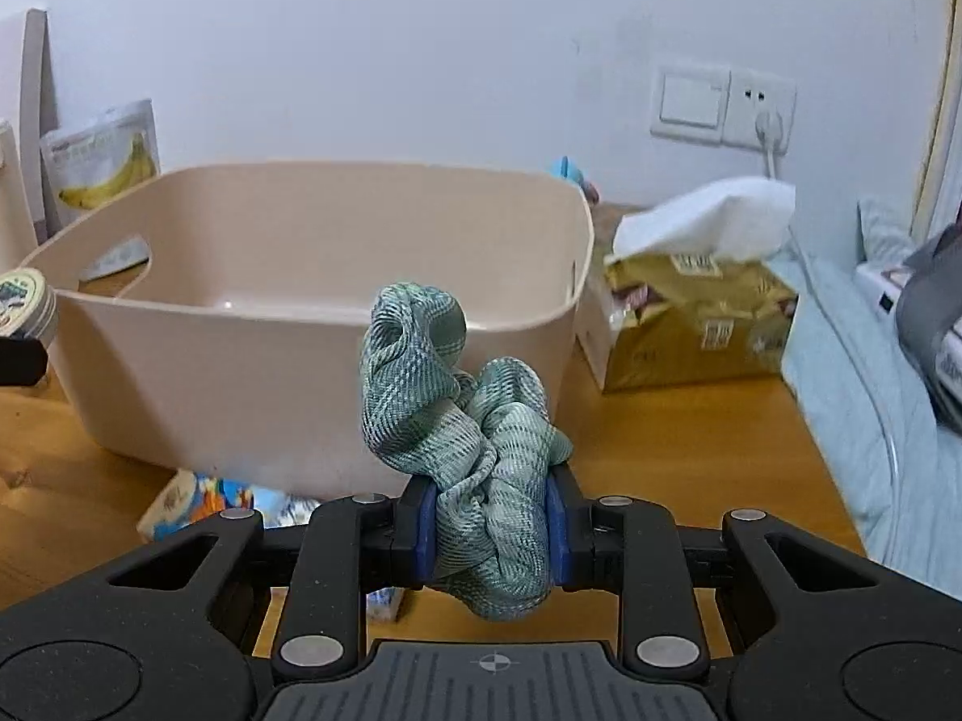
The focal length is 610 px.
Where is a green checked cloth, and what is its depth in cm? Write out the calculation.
Position in the image: (483, 440)
Opposite edges: (392, 285), (543, 598)
Size in the image = √((543 − 392)² + (598 − 285)²) = 348 px
True size ≈ 7.4 cm
Depth = focal length × true size / size in the image = 610 × 7.4 / 348 = 13.0 cm
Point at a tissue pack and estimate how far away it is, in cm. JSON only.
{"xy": [658, 320], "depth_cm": 35.1}
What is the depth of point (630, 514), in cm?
9.4
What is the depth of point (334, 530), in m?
0.086
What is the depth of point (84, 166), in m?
0.456
